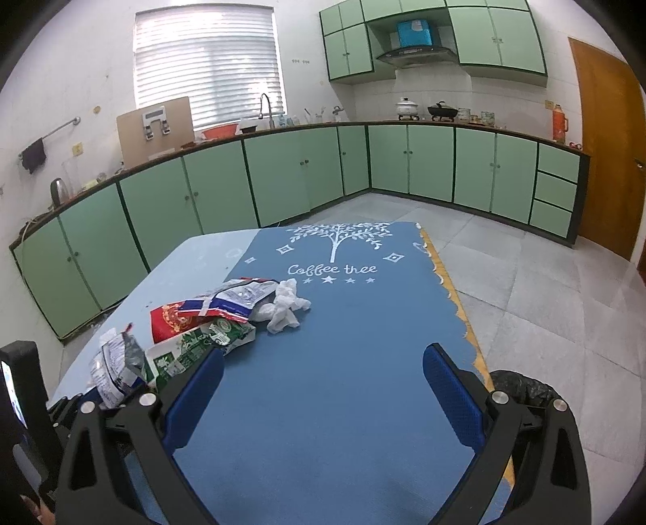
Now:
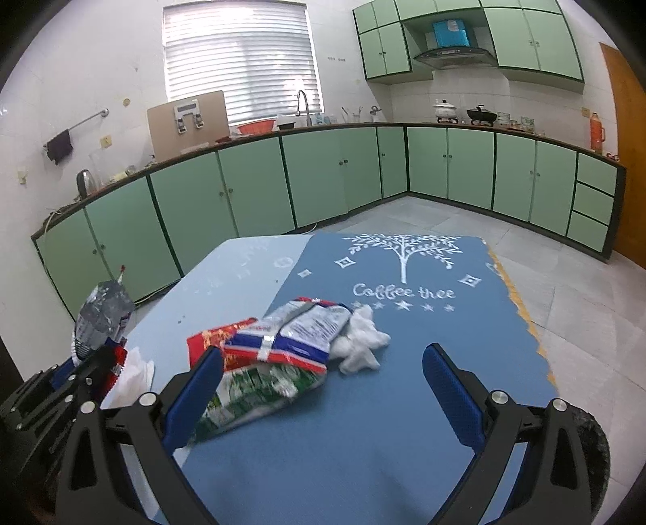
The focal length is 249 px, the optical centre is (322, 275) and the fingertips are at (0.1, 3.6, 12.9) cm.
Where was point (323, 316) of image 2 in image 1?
[254, 287]
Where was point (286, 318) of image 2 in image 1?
[223, 288]
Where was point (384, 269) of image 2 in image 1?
[317, 252]
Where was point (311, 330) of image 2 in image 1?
[241, 295]
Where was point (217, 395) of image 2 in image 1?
[171, 353]
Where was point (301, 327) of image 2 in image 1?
[233, 292]
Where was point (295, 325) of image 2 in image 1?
[228, 291]
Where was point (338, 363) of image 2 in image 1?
[266, 324]
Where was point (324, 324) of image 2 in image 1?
[252, 291]
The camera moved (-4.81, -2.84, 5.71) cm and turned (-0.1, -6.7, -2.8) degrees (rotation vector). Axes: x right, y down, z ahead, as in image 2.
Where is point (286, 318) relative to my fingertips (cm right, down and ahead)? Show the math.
Match in image 1: (223, 288)
Lens distortion: small
Without the rotation = (223, 288) rotated by (0.1, 6.7, 2.8) degrees = (255, 283)
Shift in y = 283 − 318 = -35 px
Pixels from centre = 283 − 275 = 8 px
Depth = (focal length × move down − pixels from centre × move ahead) ÷ shift = (249 × (-2.84) − 8 × 5.71) ÷ (-35) = (-707.16 − 45.68) ÷ (-35) = -752.84 ÷ (-35) = 21.5 cm
Right of the camera = (x − centre x) × depth ÷ focal length = (286 − 322) × 21.5 ÷ 249 = -3.1 cm
Down from the camera = (y − centre y) × depth ÷ focal length = (318 − 275) × 21.5 ÷ 249 = 3.7 cm
From the fingertips = (right, down, depth) − fingertips = (-3.1, 3.7, 21.5) − (0.1, 3.6, 12.9) = (-3.2, 0.1, 8.6) cm
If I closed now, would that point be between the fingertips? no
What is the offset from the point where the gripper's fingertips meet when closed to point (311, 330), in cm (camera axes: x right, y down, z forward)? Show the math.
Match in image 1: (241, 295)
Lens distortion: too large to triangulate
Depth ≈ 20.5 cm
Right of the camera = (x − centre x) × depth ÷ focal length = (311 − 322) × 20.5 ÷ 249 = -0.9 cm
Down from the camera = (y − centre y) × depth ÷ focal length = (330 − 275) × 20.5 ÷ 249 = 4.5 cm
From the fingertips = (right, down, depth) − fingertips = (-0.9, 4.5, 20.5) − (0.1, 3.6, 12.9) = (-1.0, 0.9, 7.6) cm
If I closed now, would that point be between the fingertips? no
